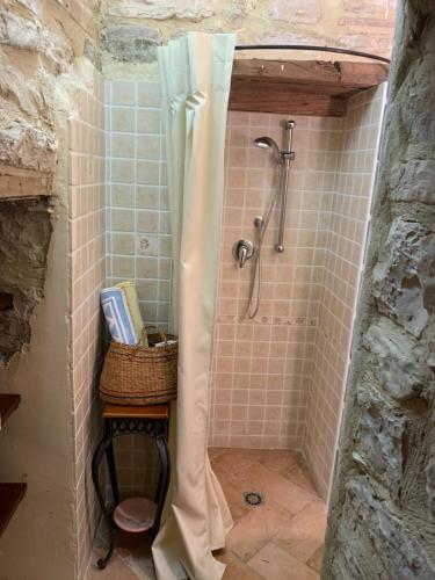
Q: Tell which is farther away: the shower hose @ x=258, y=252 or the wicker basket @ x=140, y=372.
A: the shower hose
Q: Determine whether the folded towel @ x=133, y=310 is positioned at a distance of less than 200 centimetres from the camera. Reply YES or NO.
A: NO
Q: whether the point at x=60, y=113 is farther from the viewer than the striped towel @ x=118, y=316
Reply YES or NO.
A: NO
